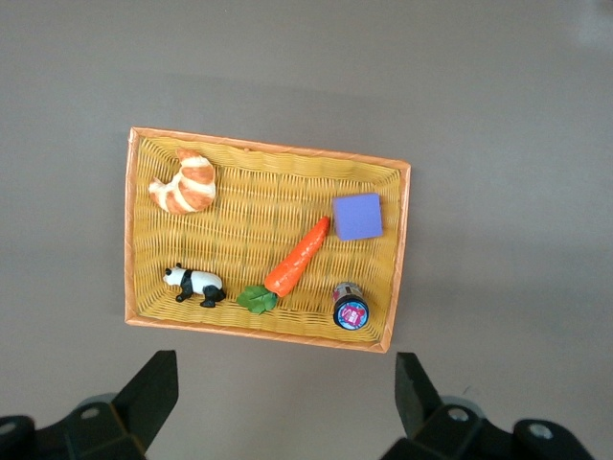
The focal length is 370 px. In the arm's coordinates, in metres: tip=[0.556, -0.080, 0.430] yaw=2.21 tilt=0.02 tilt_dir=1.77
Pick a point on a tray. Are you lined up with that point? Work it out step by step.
Tray: pixel (250, 212)
Spot straight below the gripper: (297, 249)
Offset right in the image ≈ -0.073 m
Offset up in the image ≈ 0.056 m
Image right, in the arm's axes = (cos(yaw), sin(yaw)) = (cos(2.21), sin(2.21)) = (-0.597, 0.803)
Image up, in the arm's axes = (-sin(yaw), cos(yaw)) = (-0.803, -0.597)
Move = offset right × image right + offset up × image up = -0.073 × (-0.597, 0.803) + 0.056 × (-0.803, -0.597) = (-0.001, -0.092) m
Target = tip + move = (0.556, -0.080) + (-0.001, -0.092) = (0.555, -0.172) m
Distance to move = √((-0.001)² + (-0.092)²) = 0.092 m
Lined up (within 0.02 m)? 0.092 ≥ 0.02, so no
